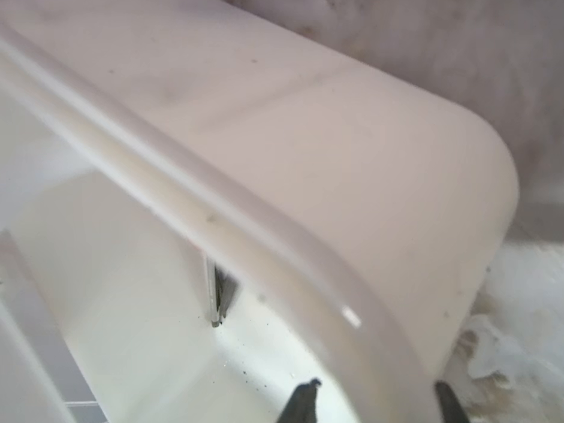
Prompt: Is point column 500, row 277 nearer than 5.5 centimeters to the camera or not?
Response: nope

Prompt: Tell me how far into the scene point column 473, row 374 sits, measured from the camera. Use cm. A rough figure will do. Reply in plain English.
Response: Point column 473, row 374 lies at roughly 14 centimeters from the camera.

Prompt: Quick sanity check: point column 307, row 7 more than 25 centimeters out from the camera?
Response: nope

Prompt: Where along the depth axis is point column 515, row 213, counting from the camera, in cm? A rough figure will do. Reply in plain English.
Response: The distance between the camera and point column 515, row 213 comes out to 10 centimeters.

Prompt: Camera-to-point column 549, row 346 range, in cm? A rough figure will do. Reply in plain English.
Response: Judging by eye, point column 549, row 346 is 11 centimeters from the camera.

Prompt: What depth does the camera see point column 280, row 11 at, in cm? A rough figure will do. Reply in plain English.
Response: The picture puts point column 280, row 11 at a depth of 13 centimeters.

